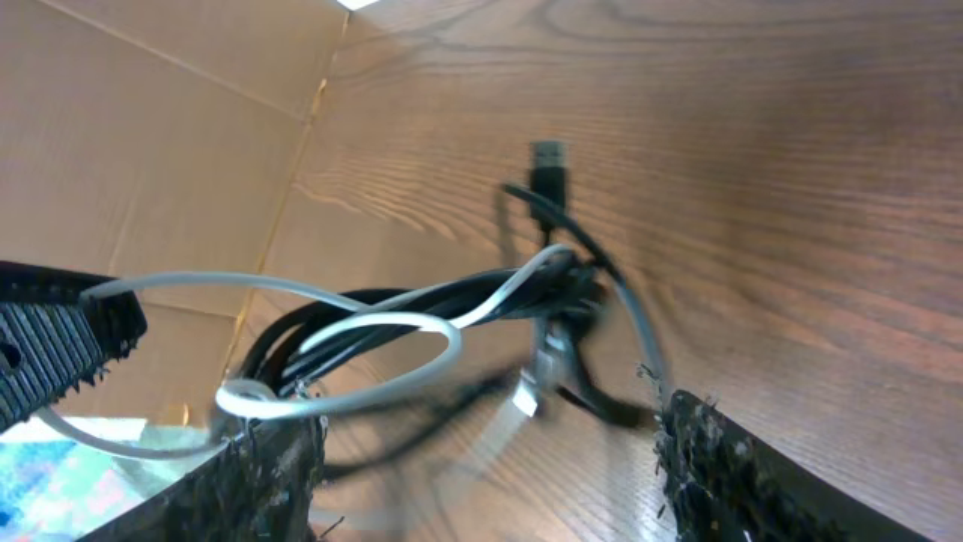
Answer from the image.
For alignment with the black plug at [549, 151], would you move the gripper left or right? right
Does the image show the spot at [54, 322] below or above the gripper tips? above
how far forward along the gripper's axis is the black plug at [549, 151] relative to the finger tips approx. 37.5 cm
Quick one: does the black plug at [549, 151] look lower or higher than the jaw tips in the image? higher
